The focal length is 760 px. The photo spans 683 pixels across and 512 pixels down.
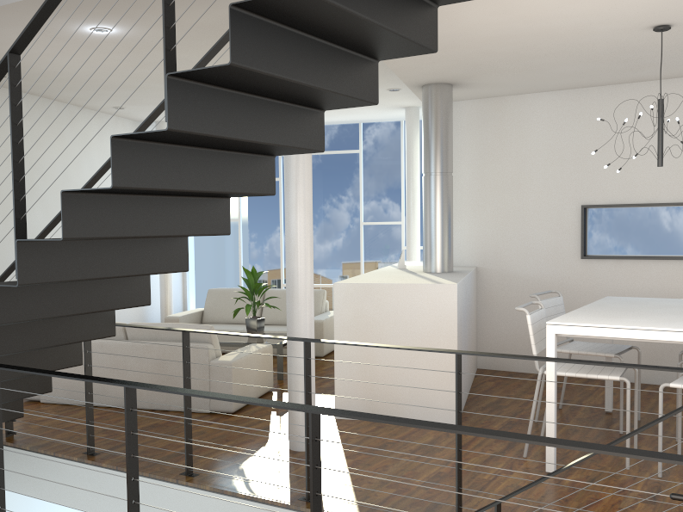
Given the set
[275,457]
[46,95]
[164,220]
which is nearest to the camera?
[164,220]

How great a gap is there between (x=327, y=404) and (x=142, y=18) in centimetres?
268

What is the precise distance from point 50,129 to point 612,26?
16.6 feet

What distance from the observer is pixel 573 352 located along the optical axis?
4.49m

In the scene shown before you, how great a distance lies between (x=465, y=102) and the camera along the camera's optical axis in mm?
6299

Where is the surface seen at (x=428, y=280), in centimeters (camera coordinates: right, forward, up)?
(55, 484, -15)

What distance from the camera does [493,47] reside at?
4.44m

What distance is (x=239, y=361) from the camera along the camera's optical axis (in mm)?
4900

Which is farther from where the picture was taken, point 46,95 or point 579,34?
point 46,95

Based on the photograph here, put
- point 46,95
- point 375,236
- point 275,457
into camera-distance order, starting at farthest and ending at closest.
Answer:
1. point 375,236
2. point 46,95
3. point 275,457

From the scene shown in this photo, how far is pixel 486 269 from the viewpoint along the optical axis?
20.6 feet

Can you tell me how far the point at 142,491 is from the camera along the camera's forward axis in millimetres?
3692

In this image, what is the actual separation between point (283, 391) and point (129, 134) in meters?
3.39

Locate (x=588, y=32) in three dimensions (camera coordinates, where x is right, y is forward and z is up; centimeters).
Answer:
(131, 413, 118)

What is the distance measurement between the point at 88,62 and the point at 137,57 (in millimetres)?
413

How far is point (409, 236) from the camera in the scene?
26.2 feet

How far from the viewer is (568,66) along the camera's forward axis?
5.03m

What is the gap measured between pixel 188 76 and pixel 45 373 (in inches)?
44.0

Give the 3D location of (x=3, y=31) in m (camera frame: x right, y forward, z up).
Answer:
(-2.05, 4.58, 1.37)

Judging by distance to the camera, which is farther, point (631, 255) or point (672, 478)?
point (631, 255)

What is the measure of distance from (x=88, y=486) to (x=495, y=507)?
2208mm

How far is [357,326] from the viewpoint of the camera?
15.3ft
